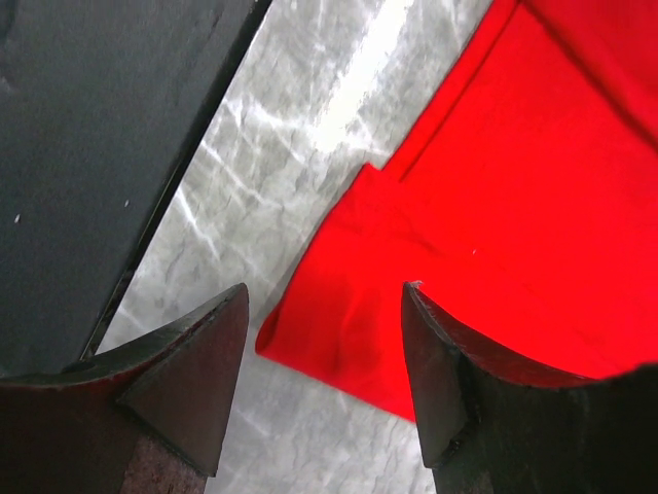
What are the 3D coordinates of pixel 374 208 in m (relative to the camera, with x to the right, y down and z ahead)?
(0.017, -0.016, 0.183)

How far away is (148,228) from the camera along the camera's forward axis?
0.159 m

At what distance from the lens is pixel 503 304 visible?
0.216 metres

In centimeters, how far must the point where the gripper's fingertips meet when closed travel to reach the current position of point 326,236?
3.8

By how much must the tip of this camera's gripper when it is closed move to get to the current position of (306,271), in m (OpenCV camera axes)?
(-0.008, -0.007, 0.031)

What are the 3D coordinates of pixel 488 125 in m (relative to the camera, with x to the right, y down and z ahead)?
(0.072, -0.057, 0.191)

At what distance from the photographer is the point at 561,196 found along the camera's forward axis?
0.696 feet

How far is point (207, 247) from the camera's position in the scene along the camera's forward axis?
16.8cm

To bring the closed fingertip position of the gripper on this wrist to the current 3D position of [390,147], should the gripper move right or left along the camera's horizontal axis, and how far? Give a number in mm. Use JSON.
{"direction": "right", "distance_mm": 29}

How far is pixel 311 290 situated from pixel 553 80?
0.155 m

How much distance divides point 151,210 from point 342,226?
79 mm

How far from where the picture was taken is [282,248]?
177 millimetres

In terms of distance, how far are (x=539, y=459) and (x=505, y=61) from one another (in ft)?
0.599

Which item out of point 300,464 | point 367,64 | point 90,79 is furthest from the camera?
point 300,464

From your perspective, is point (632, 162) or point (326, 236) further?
point (632, 162)

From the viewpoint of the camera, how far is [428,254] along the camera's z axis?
7.73 inches

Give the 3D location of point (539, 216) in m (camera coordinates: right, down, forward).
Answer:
(0.106, -0.015, 0.211)

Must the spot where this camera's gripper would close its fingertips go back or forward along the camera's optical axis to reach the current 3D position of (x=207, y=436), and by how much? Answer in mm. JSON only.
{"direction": "back", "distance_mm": 45}

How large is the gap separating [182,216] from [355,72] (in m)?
0.093

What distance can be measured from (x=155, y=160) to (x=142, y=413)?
0.361 feet

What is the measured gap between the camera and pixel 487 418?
0.206ft

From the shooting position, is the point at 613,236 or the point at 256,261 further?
the point at 613,236

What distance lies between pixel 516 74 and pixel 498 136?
29 mm

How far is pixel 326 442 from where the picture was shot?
0.207 meters

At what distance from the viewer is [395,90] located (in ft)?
0.575

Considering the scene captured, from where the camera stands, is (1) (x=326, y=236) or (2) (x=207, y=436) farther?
(1) (x=326, y=236)

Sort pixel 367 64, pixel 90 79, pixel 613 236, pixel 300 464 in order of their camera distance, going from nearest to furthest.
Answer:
pixel 90 79 → pixel 367 64 → pixel 300 464 → pixel 613 236
